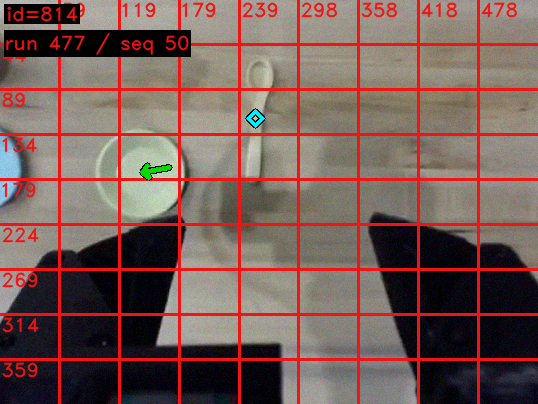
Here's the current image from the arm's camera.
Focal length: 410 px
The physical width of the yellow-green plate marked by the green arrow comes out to 8.1 centimeters.
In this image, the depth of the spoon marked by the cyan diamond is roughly 37.0 centimeters.
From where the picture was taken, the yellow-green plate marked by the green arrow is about 37.3 centimeters away.
